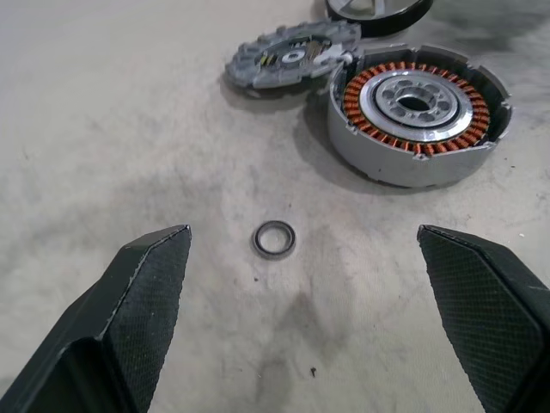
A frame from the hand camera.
> Is the point at (347, 33) less than 50 cm from the camera? Return a boolean.
True
> What's the distance between the point at (365, 355) and the point at (405, 263)? Report lengths in centimeters. Round it. Tell me briefly.
About 5 cm apart.
> From this vantage point, how far off is the point at (375, 249)? Report lengths in centimeters. Round it. Tell me briefly.
It's about 16 cm away.
> In this picture, how far from the camera is the point at (491, 327)? Report lengths in centimeters. Round it. Tell me briefly.
I'd say 7 cm.
